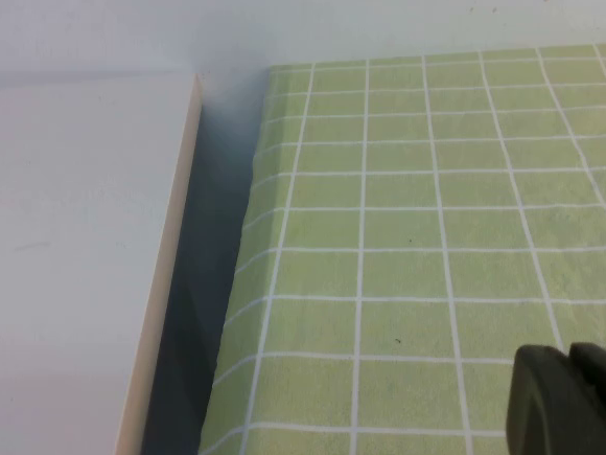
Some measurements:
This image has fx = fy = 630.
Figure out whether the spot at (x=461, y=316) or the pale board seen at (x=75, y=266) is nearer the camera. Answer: the spot at (x=461, y=316)
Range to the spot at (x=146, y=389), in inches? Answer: 13.5 in
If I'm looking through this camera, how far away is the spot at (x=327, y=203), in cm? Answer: 39.8 cm
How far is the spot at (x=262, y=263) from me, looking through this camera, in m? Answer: 0.362 m
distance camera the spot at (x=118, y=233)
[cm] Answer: 41.6 cm
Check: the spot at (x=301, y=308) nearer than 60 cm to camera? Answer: yes
